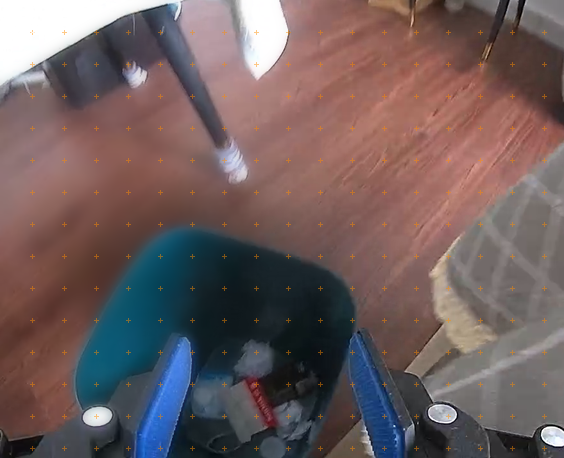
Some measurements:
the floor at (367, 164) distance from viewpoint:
82.2 cm
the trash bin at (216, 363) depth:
57.9 cm
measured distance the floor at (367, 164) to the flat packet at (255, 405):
54.1 cm
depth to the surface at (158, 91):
103.6 cm
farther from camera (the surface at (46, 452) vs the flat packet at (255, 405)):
The flat packet at (255, 405)
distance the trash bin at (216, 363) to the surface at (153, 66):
94.7 cm
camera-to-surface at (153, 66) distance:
111.7 cm
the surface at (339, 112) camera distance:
92.8 cm
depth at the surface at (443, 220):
72.9 cm
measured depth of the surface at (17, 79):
116.3 cm
